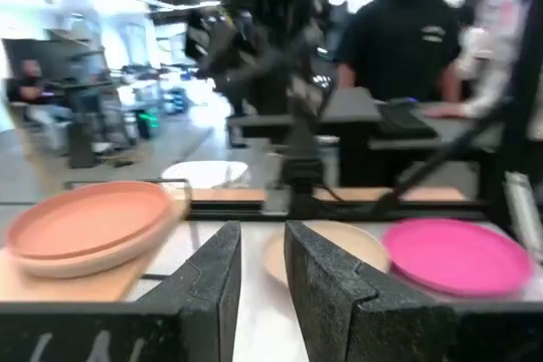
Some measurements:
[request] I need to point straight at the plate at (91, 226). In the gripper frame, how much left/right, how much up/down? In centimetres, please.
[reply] Aligning the claw with the plate at (91, 226) in the gripper's frame takes 19.2 cm left and 13.4 cm down.
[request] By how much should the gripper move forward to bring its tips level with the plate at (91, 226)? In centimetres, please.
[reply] The approach-axis offset between the TCP and the plate at (91, 226) is 26.8 cm.
